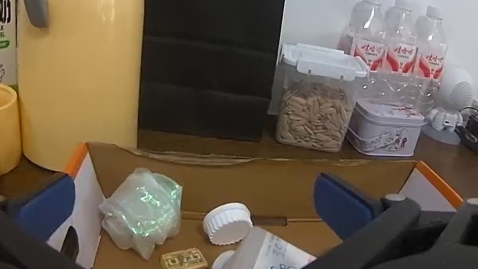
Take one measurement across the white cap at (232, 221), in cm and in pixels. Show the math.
Real size ≈ 4.0 cm
Edge pixels: (206, 235), (250, 213)
Size in pixels = sqrt((250 - 206)^2 + (235 - 213)^2) = 49 px
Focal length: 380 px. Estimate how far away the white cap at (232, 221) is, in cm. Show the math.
Distance = focal length * real size / size in pixels = 380 * 4.0 / 49 = 31.0 cm
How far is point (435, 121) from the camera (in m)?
0.583
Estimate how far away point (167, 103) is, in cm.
50.4
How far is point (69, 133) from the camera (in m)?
0.366
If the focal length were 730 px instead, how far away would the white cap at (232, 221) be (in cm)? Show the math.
Distance = focal length * real size / size in pixels = 730 * 4.0 / 49 = 59.6 cm
